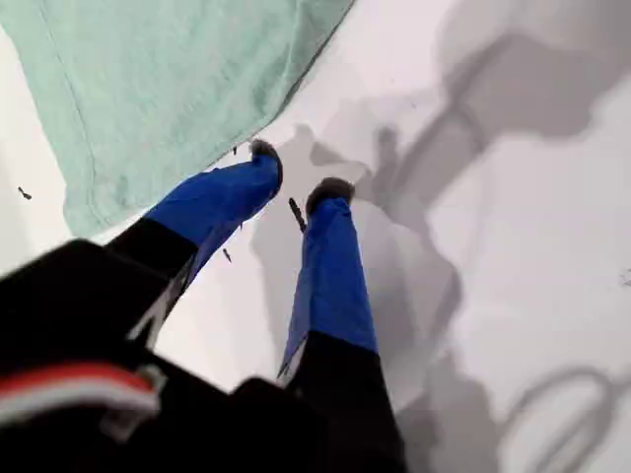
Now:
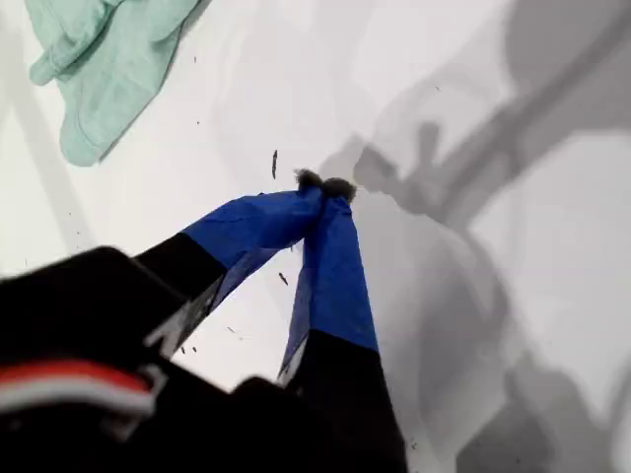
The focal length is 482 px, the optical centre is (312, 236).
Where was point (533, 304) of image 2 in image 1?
[461, 313]
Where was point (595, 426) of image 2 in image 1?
[491, 417]
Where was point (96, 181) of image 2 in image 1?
[21, 110]
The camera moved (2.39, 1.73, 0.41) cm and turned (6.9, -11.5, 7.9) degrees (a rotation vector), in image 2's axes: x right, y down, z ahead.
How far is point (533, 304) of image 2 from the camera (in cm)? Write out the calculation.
Same point in image 1: (461, 313)
Lens distortion: small
Corrected for the turn = (461, 313) rotated by (-6.9, 11.5, -7.9) degrees = (596, 353)
Disparity in x = 596 − 533 = 63 px
Pixels from centre = 596 − 312 = 284 px
Depth = (focal length × move right − pixels from centre × move ahead) / disparity = (482 × 2.39 − 284 × 0.41) / 63 = (1151.98 − 116.44) / 63 = 1035.54 / 63 = 16.4 cm
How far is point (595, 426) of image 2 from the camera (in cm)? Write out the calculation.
Same point in image 1: (491, 417)
Lens distortion: small
Corrected for the turn = (491, 417) rotated by (-6.9, 11.5, -7.9) degrees = (659, 473)
Disparity in x = 659 − 595 = 64 px
Pixels from centre = 659 − 312 = 347 px
Depth = (focal length × move right − pixels from centre × move ahead) / disparity = (482 × 2.39 − 347 × 0.41) / 64 = (1151.98 − 142.27) / 64 = 1009.71 / 64 = 15.8 cm
